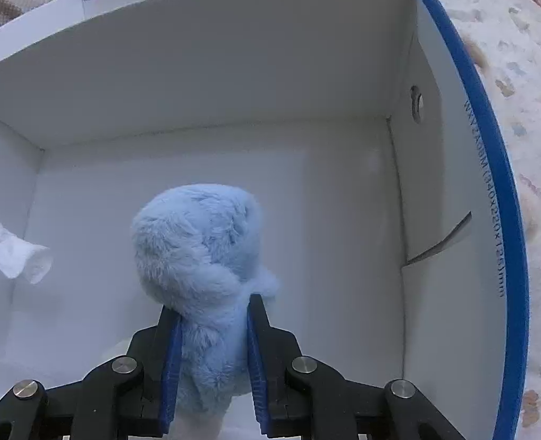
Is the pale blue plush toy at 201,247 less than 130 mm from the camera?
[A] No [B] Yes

B

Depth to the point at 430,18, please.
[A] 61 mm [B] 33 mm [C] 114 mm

C

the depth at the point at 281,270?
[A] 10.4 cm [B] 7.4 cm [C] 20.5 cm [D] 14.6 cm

C

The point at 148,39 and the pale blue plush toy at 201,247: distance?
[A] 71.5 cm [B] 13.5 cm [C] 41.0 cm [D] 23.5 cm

B

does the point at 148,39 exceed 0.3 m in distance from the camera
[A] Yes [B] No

B

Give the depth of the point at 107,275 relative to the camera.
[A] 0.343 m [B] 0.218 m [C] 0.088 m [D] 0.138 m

B

